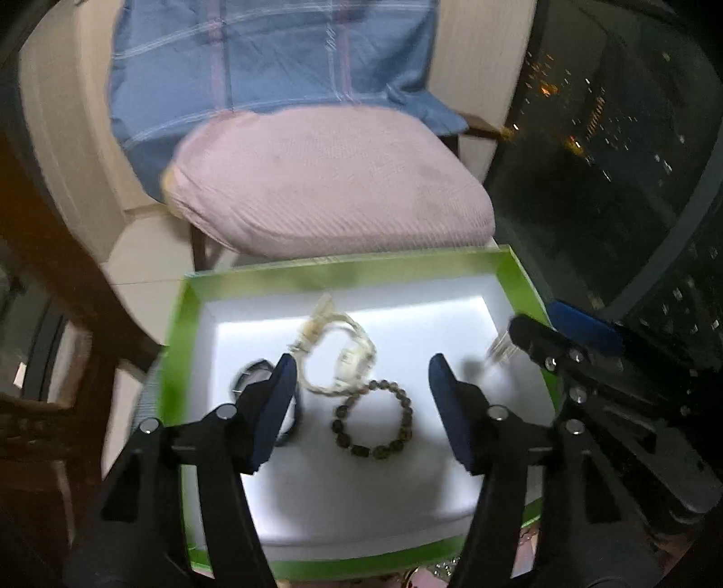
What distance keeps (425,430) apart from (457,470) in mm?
43

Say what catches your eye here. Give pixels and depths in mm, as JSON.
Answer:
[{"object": "green-walled box", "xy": [180, 343], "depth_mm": 166}]

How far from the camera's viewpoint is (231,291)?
8.01 inches

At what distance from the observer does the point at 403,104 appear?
0.614 metres

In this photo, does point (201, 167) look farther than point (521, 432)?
Yes

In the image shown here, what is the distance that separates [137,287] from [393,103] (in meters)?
0.988

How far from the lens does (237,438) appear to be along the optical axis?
2.71 inches

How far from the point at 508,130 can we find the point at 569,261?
54.4 cm

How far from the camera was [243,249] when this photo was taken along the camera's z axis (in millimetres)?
235

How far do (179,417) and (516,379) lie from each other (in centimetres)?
26.9

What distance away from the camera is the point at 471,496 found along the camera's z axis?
155mm

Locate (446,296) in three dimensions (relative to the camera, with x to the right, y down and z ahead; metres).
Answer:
(0.080, 0.009, 0.253)

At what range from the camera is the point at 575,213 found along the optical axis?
24.44 inches

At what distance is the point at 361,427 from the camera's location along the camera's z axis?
0.191m

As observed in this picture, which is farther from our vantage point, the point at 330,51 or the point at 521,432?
the point at 330,51

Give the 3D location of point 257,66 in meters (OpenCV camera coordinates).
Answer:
(-0.274, -0.583, 0.520)

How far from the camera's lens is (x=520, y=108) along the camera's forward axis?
0.735m

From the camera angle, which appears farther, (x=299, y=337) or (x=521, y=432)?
(x=299, y=337)
